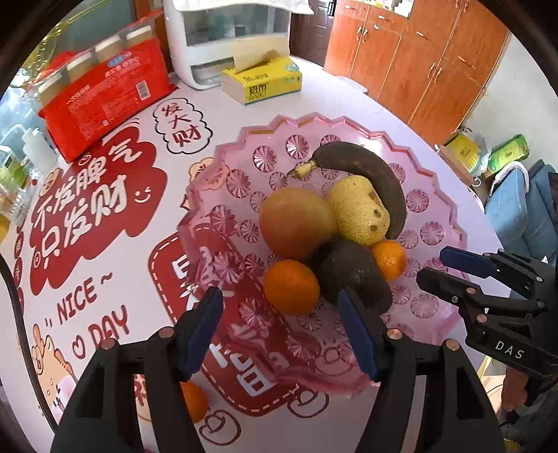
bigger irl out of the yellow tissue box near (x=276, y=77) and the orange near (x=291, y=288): the yellow tissue box
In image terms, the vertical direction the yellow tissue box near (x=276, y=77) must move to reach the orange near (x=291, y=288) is down.
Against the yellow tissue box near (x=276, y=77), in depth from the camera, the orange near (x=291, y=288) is closer.
